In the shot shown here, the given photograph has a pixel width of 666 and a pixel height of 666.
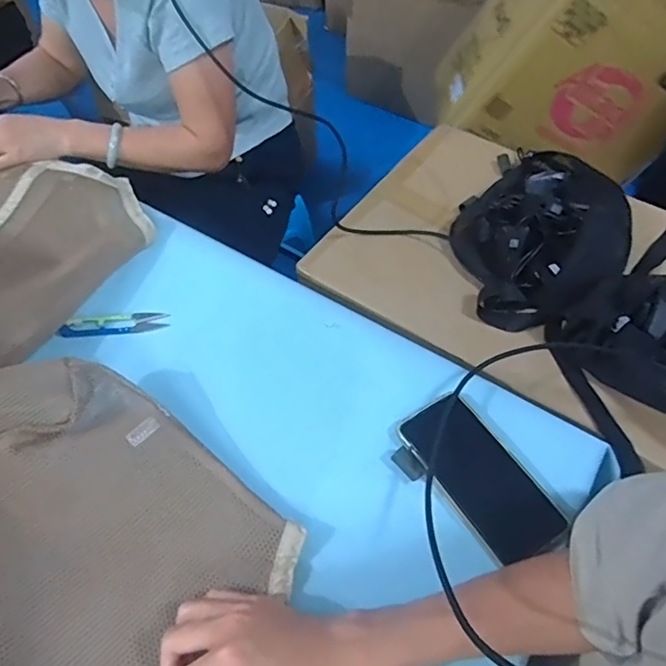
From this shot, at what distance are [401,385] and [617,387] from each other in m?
0.252

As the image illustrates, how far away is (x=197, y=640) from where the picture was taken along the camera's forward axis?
0.388m

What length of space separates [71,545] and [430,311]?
1.511 feet

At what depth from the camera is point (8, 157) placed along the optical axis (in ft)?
2.490

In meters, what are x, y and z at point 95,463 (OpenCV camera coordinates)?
(-0.218, 0.120, 0.481)

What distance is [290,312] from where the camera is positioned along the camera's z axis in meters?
0.624

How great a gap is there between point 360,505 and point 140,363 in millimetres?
286

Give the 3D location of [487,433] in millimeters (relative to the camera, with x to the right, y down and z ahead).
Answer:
(152, 99, 517)

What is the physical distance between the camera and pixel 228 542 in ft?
1.530

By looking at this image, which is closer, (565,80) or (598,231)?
(598,231)

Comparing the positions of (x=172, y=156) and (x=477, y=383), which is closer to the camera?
(x=477, y=383)

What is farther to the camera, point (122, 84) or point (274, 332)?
point (122, 84)

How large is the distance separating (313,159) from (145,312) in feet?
4.284

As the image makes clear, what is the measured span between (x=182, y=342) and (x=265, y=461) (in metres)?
0.175

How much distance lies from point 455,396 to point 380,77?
184.0 centimetres

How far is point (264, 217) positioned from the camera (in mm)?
975

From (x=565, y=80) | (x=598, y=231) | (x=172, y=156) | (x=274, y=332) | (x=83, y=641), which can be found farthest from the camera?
(x=565, y=80)

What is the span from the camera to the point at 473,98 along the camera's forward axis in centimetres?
102.0

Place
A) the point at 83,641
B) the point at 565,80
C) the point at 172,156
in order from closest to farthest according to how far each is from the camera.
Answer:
the point at 83,641 → the point at 172,156 → the point at 565,80

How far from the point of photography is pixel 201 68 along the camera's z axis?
2.488 ft

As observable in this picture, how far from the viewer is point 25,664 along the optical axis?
40.7 centimetres

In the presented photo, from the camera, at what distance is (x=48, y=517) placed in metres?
0.456

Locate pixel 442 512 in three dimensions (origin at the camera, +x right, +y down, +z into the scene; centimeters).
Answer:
(10.0, 16.4, 48.1)
